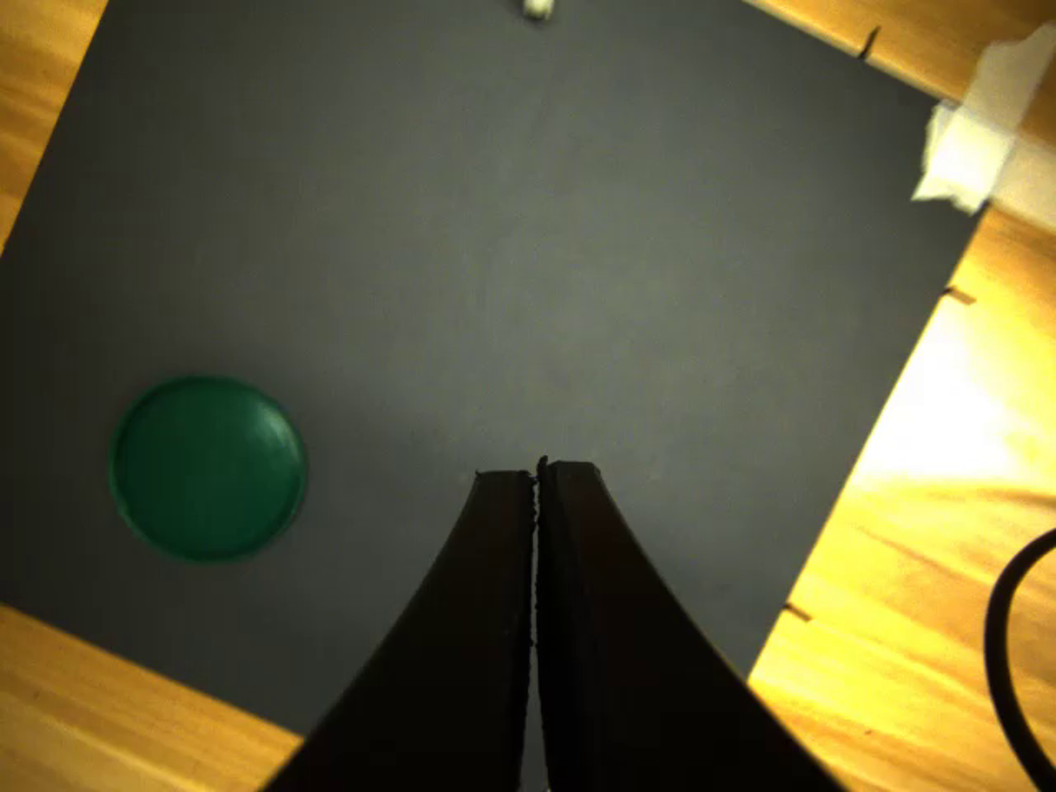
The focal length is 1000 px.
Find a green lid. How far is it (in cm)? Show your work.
Position in the image: (207, 454)
Opposite edges: (109, 468), (306, 468)
Apparent size = 306 - 109 = 197 px
Real size: about 6.7 cm
Distance from the camera = focal length * real size / apparent size = 1000 * 6.7 / 197 = 34.0 cm
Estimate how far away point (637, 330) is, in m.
0.357
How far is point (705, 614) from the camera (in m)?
0.366
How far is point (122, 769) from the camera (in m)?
0.368
